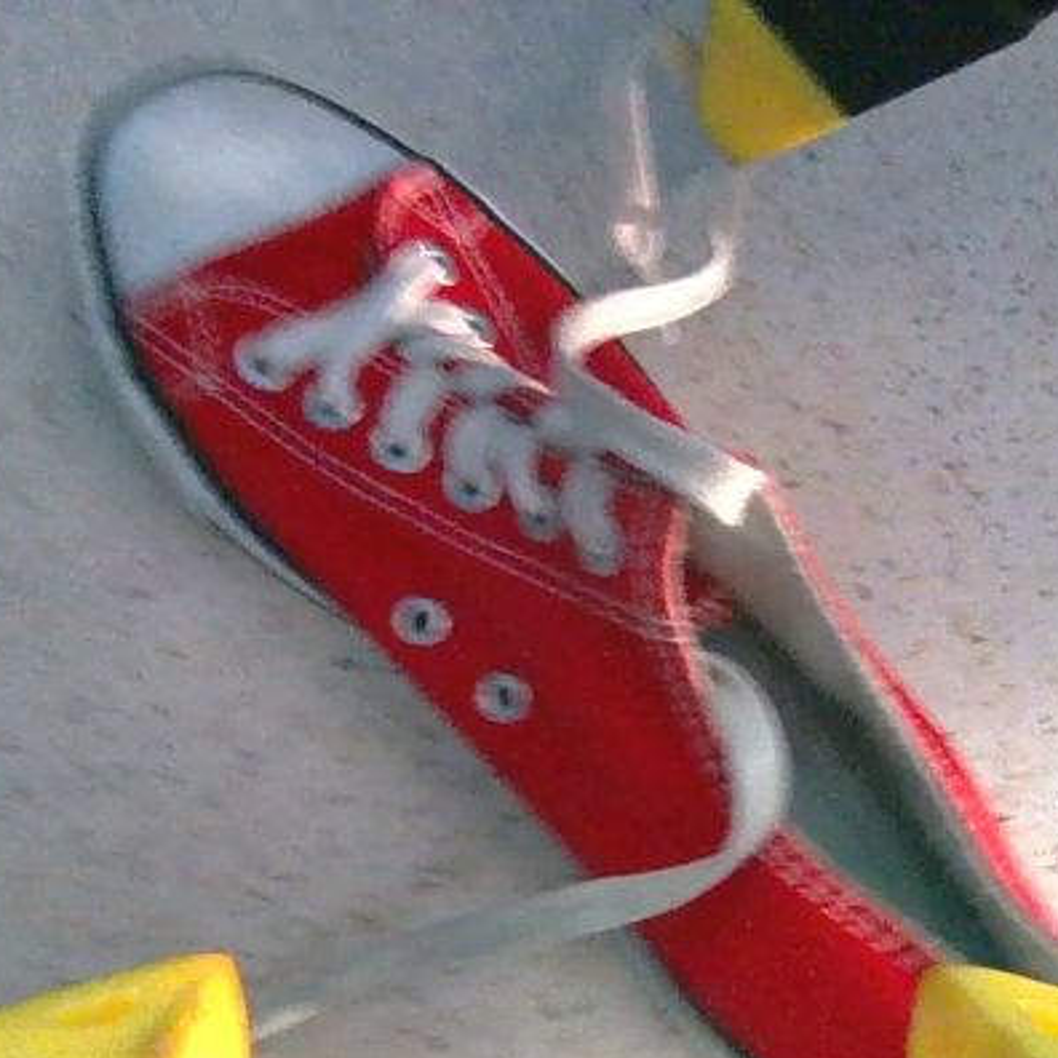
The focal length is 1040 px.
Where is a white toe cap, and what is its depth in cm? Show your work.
Position in the image: (225, 158)
Endpoints: (96, 212), (331, 110)
Size in the image = sqrt((331 - 96)^2 + (212 - 110)^2) = 256 px
Real size ≈ 5.2 cm
Distance = focal length * real size / size in the image = 1040 * 5.2 / 256 = 21.1 cm
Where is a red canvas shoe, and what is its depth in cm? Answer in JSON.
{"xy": [356, 372], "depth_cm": 18.7}
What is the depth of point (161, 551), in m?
0.22
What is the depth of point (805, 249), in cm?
26.9
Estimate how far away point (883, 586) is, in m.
0.23
